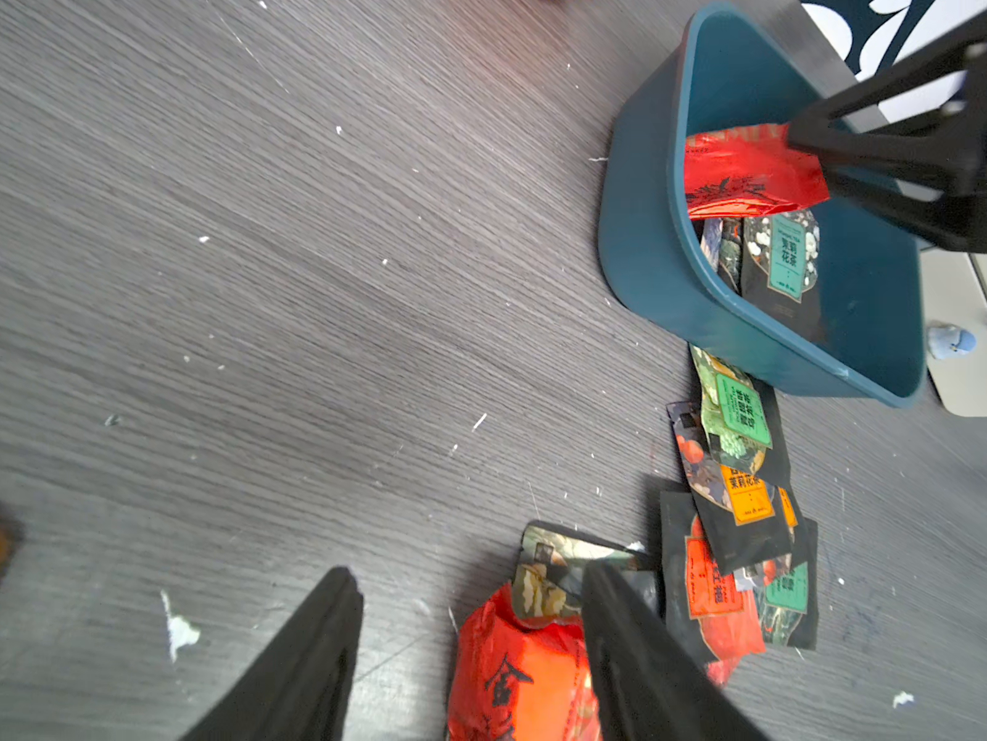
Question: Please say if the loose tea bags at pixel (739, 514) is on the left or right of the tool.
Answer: Right.

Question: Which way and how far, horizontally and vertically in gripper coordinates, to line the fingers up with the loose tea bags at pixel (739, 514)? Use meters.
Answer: Right: 0.158 meters and down: 0.090 meters.

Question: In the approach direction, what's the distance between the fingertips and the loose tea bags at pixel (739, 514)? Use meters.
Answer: Around 0.110 meters.

